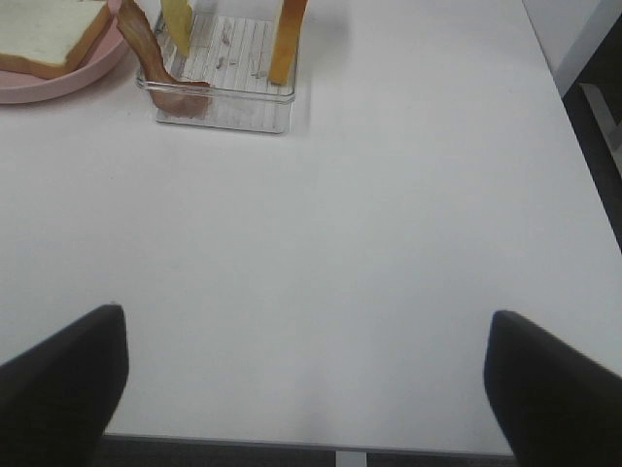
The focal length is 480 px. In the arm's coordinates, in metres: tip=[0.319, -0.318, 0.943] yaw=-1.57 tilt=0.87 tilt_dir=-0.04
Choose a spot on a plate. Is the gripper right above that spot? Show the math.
Plate: at (20, 88)
Going straight down, the gripper lands at: (285, 430)
Error right in the image ≈ -0.226 m
Error up in the image ≈ 0.262 m
Image right, in the arm's axes = (cos(yaw), sin(yaw)) = (cos(-1.57), sin(-1.57)) = (0.001, -1.000)
Image up, in the arm's axes = (-sin(yaw), cos(yaw)) = (1.000, 0.001)
Move = error right × image right + error up × image up = -0.226 × (0.001, -1.000) + 0.262 × (1.000, 0.001) = (0.262, 0.226) m
New position = tip + move = (0.319, -0.318) + (0.262, 0.226) = (0.581, -0.092) m
Length of the move = √(0.262² + 0.226²) = 0.346 m
Lined up (within 0.02 m)? 0.346 ≥ 0.02, so no
